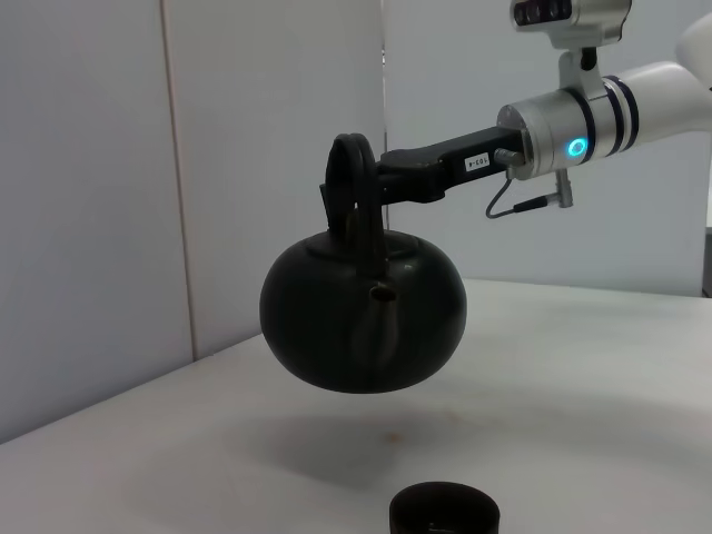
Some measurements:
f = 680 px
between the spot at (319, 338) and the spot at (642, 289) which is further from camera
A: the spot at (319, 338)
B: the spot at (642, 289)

B

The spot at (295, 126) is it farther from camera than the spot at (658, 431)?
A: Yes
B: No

A

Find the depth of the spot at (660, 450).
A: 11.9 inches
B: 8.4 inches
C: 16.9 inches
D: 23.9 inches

C

